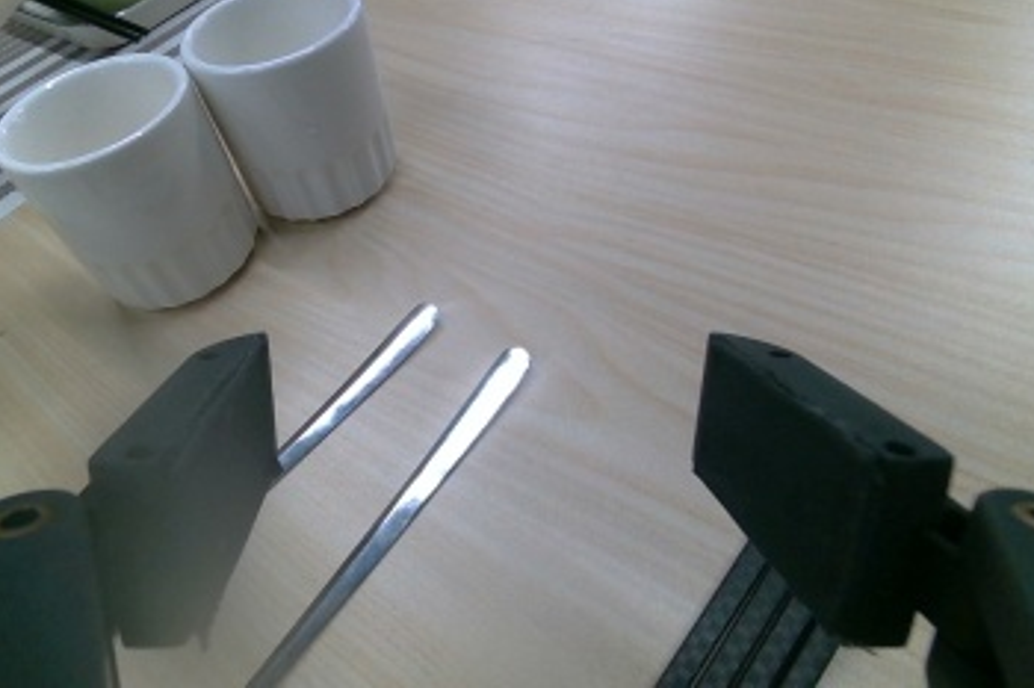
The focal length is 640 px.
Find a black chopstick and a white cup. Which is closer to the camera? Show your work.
Black chopstick: at (125, 31), depth ≈ 36.3 cm
White cup: at (323, 125), depth ≈ 21.7 cm
Comparison: 21.7 < 36.3
Answer: white cup
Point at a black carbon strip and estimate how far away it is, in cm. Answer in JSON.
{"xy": [760, 645], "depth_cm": 13.7}
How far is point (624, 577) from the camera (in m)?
0.153
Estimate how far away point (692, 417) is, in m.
0.175
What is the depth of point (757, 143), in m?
0.238
